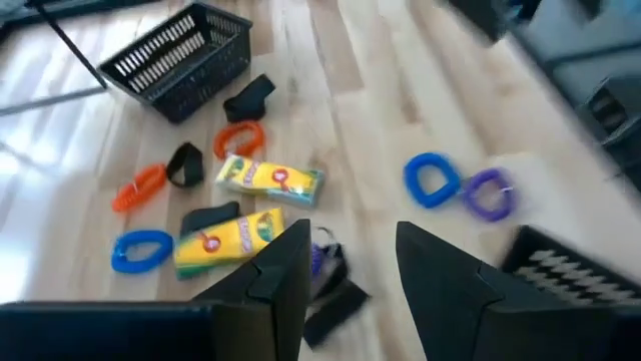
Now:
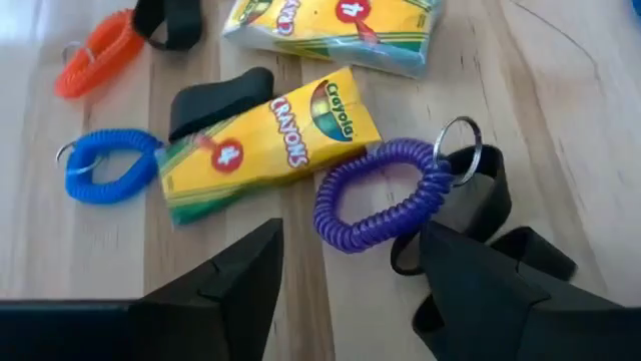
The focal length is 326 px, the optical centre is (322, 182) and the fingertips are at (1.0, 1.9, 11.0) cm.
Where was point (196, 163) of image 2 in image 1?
[195, 246]
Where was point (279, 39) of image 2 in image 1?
[244, 187]
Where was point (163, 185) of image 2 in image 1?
[175, 257]
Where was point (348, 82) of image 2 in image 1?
[278, 214]
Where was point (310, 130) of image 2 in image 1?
[255, 236]
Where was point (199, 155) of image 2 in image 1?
[197, 242]
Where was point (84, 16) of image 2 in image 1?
[129, 163]
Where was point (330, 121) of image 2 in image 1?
[265, 232]
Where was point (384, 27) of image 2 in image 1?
[294, 185]
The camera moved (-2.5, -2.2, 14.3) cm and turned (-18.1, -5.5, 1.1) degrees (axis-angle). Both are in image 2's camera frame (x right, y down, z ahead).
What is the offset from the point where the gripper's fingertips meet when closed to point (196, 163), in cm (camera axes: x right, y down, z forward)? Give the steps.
Match in image 1: (195, 246)
Lens distortion: small
Without the rotation = (195, 246) rotated by (18.1, 5.5, -1.1) degrees = (232, 144)
Disparity in x = 232 - 196 = 36 px
Pixels from centre = 232 - 322 = -90 px
Depth = (focal length * move right - pixels from centre * move ahead) / disparity = (326 * (-2.5) - (-90) * 14.3) / 36 = (-815 - (-1287)) / 36 = 472 / 36 = 13.1 cm
Right of the camera = (x - centre x) * depth / focal length = (196 - 322) * 13.1 / 326 = -5.1 cm
Down from the camera = (y - centre y) * depth / focal length = (163 - 182) * 13.1 / 326 = -0.8 cm
From the fingertips = (right, down, depth) - fingertips = (-5.1, -0.8, 13.1) - (1.0, 1.9, 11.0) = (-6.1, -2.7, 2.1) cm
Between the fingers? no
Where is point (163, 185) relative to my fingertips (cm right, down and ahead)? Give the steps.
Match in image 1: (175, 257)
Lens distortion: small
Without the rotation = (175, 257) rotated by (18.1, 5.5, -1.1) degrees = (215, 154)
Disparity in x = 215 - 163 = 52 px
Pixels from centre = 215 - 322 = -107 px
Depth = (focal length * move right - pixels from centre * move ahead) / disparity = (326 * (-2.5) - (-107) * 14.3) / 52 = (-815 - (-1530.1)) / 52 = 715.1 / 52 = 13.8 cm
Right of the camera = (x - centre x) * depth / focal length = (163 - 322) * 13.8 / 326 = -6.7 cm
Down from the camera = (y - centre y) * depth / focal length = (185 - 182) * 13.8 / 326 = 0.1 cm
From the fingertips = (right, down, depth) - fingertips = (-6.7, 0.1, 13.8) - (1.0, 1.9, 11.0) = (-7.7, -1.8, 2.8) cm
Between the fingers? no
